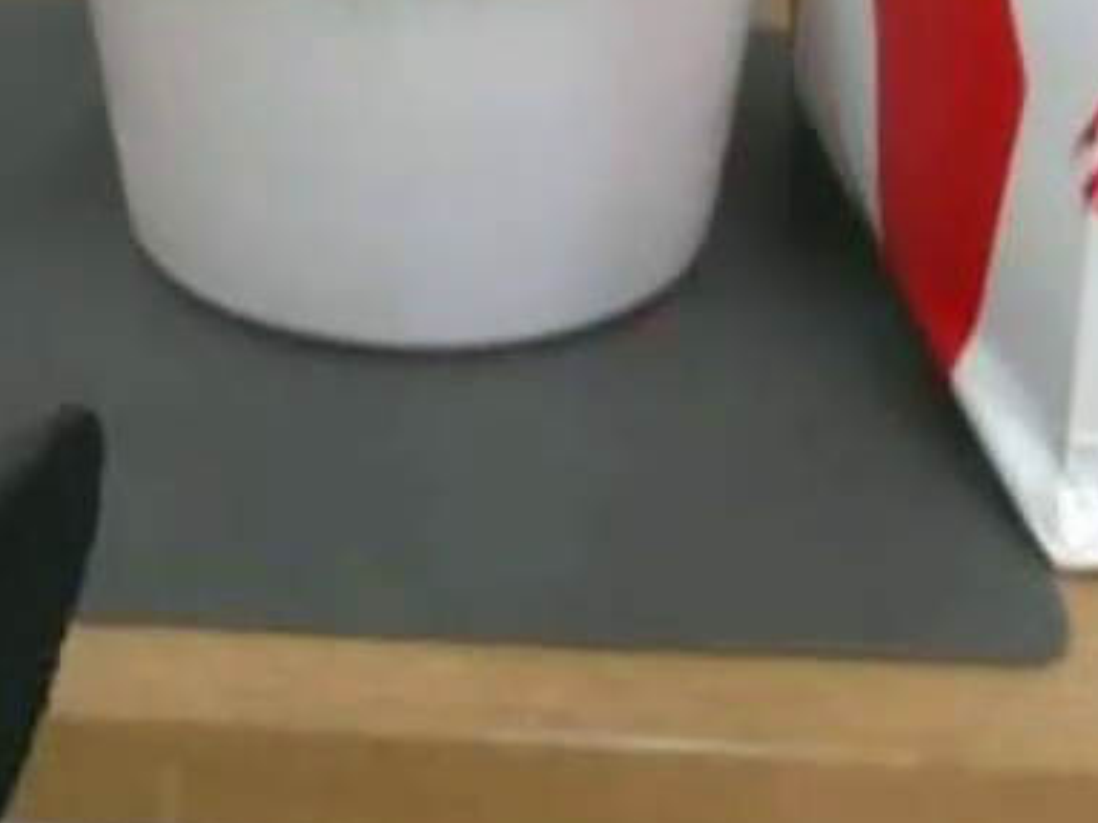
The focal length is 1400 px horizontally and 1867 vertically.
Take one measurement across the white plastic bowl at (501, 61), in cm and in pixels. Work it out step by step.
Actual size ≈ 18.2 cm
Edges: (101, 61), (741, 61)
Size in the image = 741 - 101 = 640 px
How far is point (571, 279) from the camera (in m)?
0.391
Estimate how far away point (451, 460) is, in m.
0.350
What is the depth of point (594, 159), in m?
0.376
